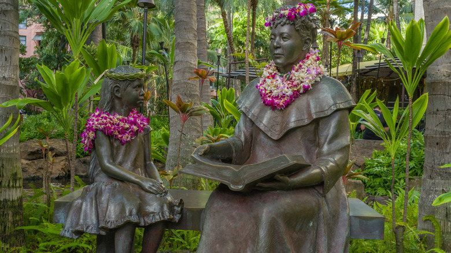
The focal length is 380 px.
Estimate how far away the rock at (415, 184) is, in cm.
610.5
